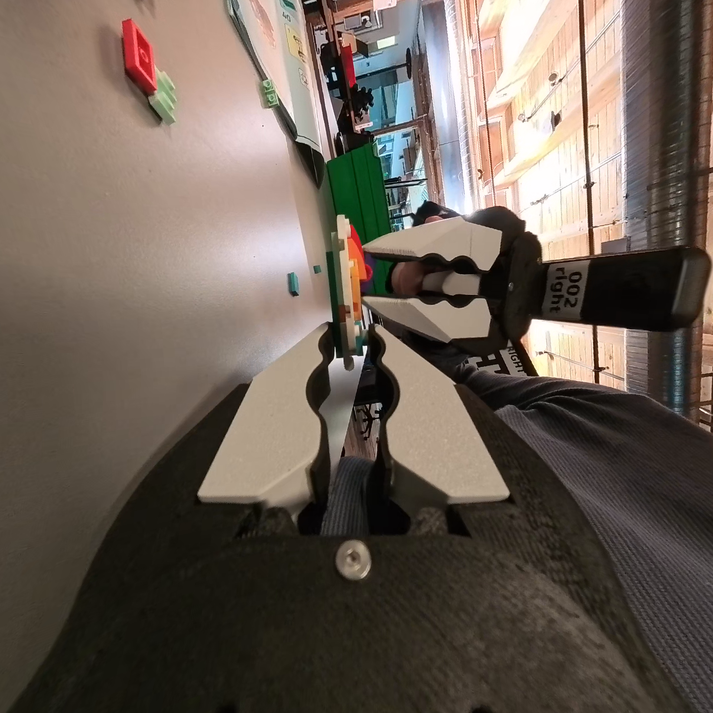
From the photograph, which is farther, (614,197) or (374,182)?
(614,197)

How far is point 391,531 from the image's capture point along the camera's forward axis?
0.189m

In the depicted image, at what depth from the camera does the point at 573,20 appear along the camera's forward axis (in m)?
3.380

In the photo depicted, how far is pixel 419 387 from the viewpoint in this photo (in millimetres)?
94

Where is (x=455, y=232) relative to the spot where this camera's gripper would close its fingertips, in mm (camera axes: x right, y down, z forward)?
(52, -50, 6)

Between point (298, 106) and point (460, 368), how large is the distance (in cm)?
37.2

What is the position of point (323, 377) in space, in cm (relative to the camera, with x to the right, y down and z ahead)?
(-1.1, 0.7, 10.2)

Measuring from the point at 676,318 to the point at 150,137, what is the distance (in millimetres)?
244

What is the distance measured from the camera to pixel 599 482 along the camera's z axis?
0.738 ft

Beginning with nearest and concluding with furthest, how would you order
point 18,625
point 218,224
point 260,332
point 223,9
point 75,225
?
1. point 18,625
2. point 75,225
3. point 218,224
4. point 260,332
5. point 223,9

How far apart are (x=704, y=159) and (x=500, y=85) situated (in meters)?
3.892

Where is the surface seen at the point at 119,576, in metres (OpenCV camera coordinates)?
(-0.041, 0.038, 0.051)

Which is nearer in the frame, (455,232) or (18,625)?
(18,625)

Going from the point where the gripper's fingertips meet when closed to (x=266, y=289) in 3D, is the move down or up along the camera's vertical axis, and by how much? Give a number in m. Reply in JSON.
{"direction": "up", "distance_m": 0.024}

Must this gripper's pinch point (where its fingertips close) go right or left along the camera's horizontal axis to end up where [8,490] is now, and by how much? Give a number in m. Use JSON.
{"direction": "left", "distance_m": 0.057}

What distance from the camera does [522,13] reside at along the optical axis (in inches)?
159.95

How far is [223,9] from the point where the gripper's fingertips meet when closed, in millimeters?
212

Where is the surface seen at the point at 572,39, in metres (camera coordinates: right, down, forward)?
(2.468, -3.633, 3.425)

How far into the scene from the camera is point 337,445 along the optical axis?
0.896ft

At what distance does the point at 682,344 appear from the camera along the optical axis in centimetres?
206.9

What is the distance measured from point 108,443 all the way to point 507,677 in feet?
0.273

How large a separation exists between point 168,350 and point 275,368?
0.104 ft

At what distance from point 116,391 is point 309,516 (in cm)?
14.1

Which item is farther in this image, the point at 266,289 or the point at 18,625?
the point at 266,289

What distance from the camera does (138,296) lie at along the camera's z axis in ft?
0.267

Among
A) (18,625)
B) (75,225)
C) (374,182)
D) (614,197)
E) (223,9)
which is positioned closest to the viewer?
(18,625)

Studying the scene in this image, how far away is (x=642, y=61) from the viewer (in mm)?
1876
